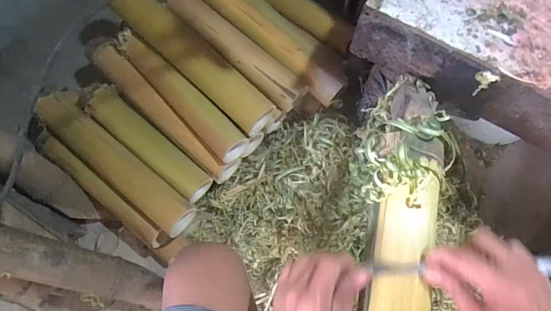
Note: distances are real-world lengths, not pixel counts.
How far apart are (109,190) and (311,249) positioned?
443 mm

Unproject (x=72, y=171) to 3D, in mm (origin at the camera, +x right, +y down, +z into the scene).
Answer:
(-443, 34, 824)

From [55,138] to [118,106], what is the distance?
0.156 m

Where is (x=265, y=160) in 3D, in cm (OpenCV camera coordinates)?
(-2.2, 1.1, 86.2)

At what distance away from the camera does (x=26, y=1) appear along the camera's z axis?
962mm

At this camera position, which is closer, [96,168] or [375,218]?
[375,218]

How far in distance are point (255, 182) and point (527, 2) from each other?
583mm

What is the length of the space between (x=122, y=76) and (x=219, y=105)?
243mm

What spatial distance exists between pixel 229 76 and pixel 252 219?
306 mm

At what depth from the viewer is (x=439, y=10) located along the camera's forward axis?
1.595 feet

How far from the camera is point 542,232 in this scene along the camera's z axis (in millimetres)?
871

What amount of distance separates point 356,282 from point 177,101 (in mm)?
560

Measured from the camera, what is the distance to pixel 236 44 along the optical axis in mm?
786

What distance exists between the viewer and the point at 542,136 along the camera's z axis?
0.512 m

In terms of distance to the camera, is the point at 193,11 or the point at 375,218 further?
the point at 193,11

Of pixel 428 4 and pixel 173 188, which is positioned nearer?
pixel 428 4

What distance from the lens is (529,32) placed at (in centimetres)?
47.1

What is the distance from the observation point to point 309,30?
3.079 ft

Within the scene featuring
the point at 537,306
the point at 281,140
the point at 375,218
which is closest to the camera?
the point at 537,306

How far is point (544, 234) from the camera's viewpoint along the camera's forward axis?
2.842ft

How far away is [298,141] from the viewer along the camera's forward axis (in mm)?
833

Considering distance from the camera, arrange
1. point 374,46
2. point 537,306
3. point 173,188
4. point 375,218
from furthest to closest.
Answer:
point 173,188 > point 374,46 > point 375,218 > point 537,306

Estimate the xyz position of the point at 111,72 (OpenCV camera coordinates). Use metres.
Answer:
(-0.366, -0.184, 0.846)
